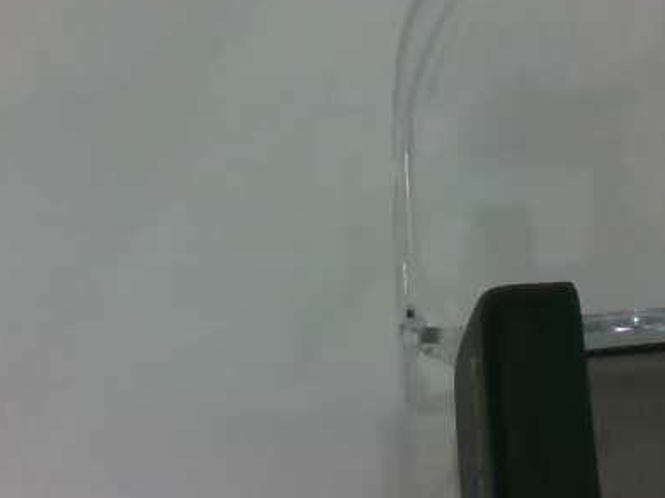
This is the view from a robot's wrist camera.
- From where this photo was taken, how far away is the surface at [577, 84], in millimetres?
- 297 mm, roughly.
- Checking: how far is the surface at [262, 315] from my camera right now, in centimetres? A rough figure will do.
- 32 cm.
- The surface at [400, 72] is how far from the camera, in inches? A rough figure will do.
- I'd say 13 in.
